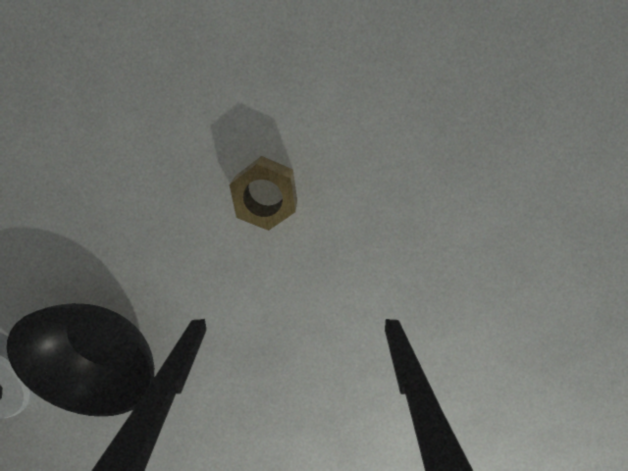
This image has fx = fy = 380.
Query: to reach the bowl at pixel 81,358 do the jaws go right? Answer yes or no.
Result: No
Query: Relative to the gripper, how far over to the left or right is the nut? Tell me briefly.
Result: About 3.0 cm left, I think.
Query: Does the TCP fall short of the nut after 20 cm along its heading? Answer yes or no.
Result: No
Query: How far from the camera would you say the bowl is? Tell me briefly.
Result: 31.8 cm.
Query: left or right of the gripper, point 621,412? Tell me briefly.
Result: Hmm, right.
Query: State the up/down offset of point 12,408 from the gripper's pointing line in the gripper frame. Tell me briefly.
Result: Looks like 16.6 cm down.
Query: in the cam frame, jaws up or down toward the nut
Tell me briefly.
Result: Up, as the camera sees it.
